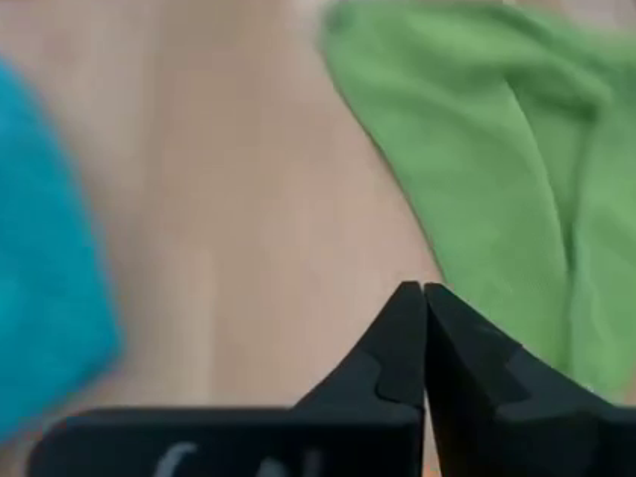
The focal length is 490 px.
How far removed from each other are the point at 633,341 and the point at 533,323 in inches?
2.18

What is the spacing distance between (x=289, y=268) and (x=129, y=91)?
15.5cm

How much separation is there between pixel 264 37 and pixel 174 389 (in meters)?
0.236

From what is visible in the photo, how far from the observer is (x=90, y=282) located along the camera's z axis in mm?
238

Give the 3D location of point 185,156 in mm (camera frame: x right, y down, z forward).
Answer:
(-76, -48, 299)

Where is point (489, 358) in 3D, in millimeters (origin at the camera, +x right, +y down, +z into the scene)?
(25, 17, 68)

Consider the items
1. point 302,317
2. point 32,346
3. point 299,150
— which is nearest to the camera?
point 32,346

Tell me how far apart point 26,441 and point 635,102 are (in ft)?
1.312

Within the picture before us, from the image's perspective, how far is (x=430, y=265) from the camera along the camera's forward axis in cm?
27.4

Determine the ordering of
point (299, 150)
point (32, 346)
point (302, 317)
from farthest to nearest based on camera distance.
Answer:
point (299, 150)
point (302, 317)
point (32, 346)

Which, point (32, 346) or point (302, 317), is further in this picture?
point (302, 317)

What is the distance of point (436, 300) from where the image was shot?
92mm

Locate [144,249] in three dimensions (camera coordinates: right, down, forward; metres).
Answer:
(-0.091, 0.005, 0.274)

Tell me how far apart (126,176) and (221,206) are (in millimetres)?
57

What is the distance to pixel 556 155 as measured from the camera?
0.997 ft

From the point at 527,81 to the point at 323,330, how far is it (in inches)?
8.85

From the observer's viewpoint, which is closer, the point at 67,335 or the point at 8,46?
the point at 67,335

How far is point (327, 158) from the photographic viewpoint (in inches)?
11.91

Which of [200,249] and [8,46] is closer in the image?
[200,249]

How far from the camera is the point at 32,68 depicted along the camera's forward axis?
0.323 m

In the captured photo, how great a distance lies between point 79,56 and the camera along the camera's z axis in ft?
1.077

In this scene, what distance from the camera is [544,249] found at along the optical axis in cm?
26.9

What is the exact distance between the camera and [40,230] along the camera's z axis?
24.6 cm
